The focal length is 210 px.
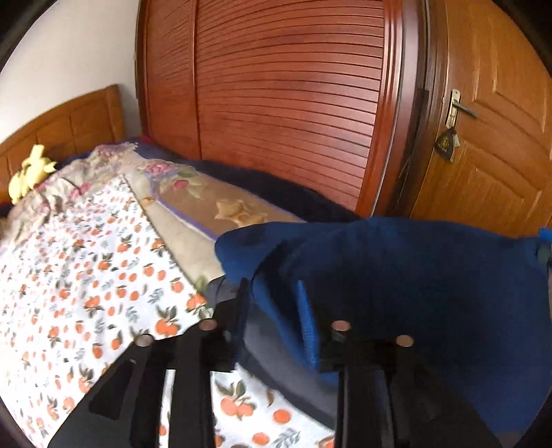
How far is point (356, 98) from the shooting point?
1.117ft

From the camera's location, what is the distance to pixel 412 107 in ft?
0.898

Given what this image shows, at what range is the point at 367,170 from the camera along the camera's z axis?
0.408 metres

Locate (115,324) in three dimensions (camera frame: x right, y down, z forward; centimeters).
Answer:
(-28.1, 16.2, 27.0)

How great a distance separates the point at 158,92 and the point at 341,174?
110.5cm

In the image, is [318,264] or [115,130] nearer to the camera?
[318,264]

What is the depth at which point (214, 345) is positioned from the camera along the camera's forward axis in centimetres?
7.2

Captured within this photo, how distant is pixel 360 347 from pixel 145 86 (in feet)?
5.052

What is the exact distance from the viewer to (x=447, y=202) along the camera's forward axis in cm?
70.7

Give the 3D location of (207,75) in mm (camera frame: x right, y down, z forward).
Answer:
(-231, -546, 563)

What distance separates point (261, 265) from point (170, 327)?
232 millimetres

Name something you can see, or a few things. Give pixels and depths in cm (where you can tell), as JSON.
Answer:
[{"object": "floral quilt", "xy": [193, 196], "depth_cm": 49.0}, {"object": "large dark blue garment", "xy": [397, 276]}, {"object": "louvred wardrobe", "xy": [293, 103], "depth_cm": 44.3}, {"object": "wooden door", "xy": [489, 154]}, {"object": "yellow plush toy", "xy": [29, 172]}]

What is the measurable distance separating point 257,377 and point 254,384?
0.028 meters

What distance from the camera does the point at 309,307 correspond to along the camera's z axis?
0.091 meters

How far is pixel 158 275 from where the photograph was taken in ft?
1.129

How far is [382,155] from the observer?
0.362 m

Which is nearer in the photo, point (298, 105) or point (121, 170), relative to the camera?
point (298, 105)

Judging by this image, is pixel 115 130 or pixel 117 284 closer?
pixel 117 284
